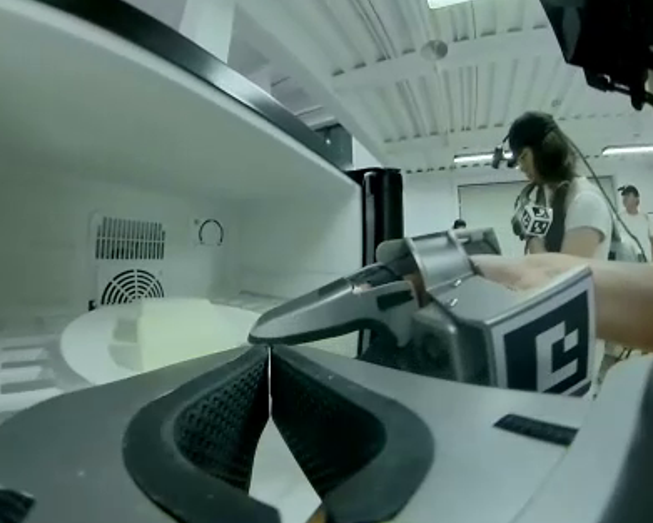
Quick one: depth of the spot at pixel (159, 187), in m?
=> Approx. 0.263 m
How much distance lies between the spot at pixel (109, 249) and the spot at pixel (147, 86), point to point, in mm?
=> Approx. 231 mm
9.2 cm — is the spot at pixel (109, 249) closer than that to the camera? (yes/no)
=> No
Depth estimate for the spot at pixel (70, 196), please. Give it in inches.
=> Approx. 7.0 in
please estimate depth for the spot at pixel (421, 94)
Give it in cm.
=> Approx. 368.8 cm
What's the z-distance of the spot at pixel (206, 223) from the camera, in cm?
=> Approx. 36.4 cm
